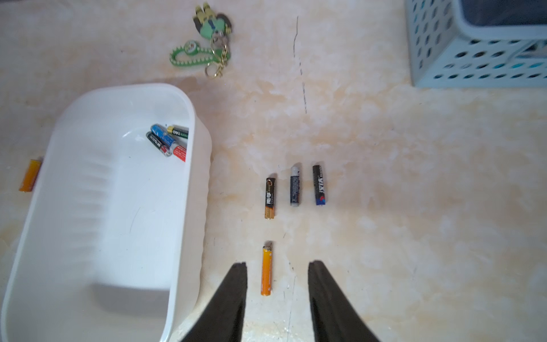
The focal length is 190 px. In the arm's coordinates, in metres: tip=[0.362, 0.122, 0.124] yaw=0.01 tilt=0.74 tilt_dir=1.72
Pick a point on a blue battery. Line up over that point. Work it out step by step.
Blue battery: at (156, 128)
Spot straight below the gripper: (290, 248)
Offset right in the picture ≈ -0.176 m
Offset up in the picture ≈ 0.137 m
Picture right, in the arm's axes = (cos(yaw), sin(yaw)) = (cos(0.01), sin(0.01)) = (1.000, 0.010)
Picture up, in the arm's axes = (-sin(yaw), cos(yaw)) = (-0.010, 1.000)
Move = offset right · picture right + offset up · picture up = -0.176 · (1.000, 0.010) + 0.137 · (-0.010, 1.000) = (-0.177, 0.135) m
Goal = tip + move = (0.362, 0.122) + (-0.177, 0.135) = (0.185, 0.257) m
Length of the move = √((-0.177)² + 0.135²) = 0.223 m
Lined up before the move (within 0.02 m)? 0.223 ≥ 0.02, so no
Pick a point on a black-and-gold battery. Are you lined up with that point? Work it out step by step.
Black-and-gold battery: at (270, 181)
Spot straight below the gripper: (290, 248)
Offset right in the picture ≈ -0.021 m
Offset up in the picture ≈ 0.069 m
Picture right, in the arm's axes = (cos(yaw), sin(yaw)) = (cos(0.01), sin(0.01)) = (1.000, 0.010)
Picture up, in the arm's axes = (-sin(yaw), cos(yaw)) = (-0.010, 1.000)
Move = offset right · picture right + offset up · picture up = -0.021 · (1.000, 0.010) + 0.069 · (-0.010, 1.000) = (-0.022, 0.069) m
Goal = tip + move = (0.362, 0.122) + (-0.022, 0.069) = (0.340, 0.191) m
Length of the move = √((-0.022)² + 0.069²) = 0.072 m
Lined up (within 0.02 m)? 0.072 ≥ 0.02, so no
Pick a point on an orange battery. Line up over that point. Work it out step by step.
Orange battery: at (266, 250)
Spot straight below the gripper: (290, 248)
Offset right in the picture ≈ -0.025 m
Offset up in the picture ≈ -0.001 m
Picture right, in the arm's axes = (cos(yaw), sin(yaw)) = (cos(0.01), sin(0.01)) = (1.000, 0.010)
Picture up, in the arm's axes = (-sin(yaw), cos(yaw)) = (-0.010, 1.000)
Move = offset right · picture right + offset up · picture up = -0.025 · (1.000, 0.010) + (-0.001) · (-0.010, 1.000) = (-0.025, -0.001) m
Goal = tip + move = (0.362, 0.122) + (-0.025, -0.001) = (0.337, 0.121) m
Length of the move = √((-0.025)² + (-0.001)²) = 0.025 m
Lined up before the move (within 0.02 m)? 0.025 ≥ 0.02, so no
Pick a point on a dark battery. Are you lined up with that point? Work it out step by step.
Dark battery: at (318, 173)
Spot straight below the gripper: (290, 248)
Offset right in the picture ≈ 0.033 m
Offset up in the picture ≈ 0.076 m
Picture right, in the arm's axes = (cos(yaw), sin(yaw)) = (cos(0.01), sin(0.01)) = (1.000, 0.010)
Picture up, in the arm's axes = (-sin(yaw), cos(yaw)) = (-0.010, 1.000)
Move = offset right · picture right + offset up · picture up = 0.033 · (1.000, 0.010) + 0.076 · (-0.010, 1.000) = (0.032, 0.076) m
Goal = tip + move = (0.362, 0.122) + (0.032, 0.076) = (0.394, 0.198) m
Length of the move = √(0.032² + 0.076²) = 0.082 m
Lined up (within 0.02 m)? 0.082 ≥ 0.02, so no
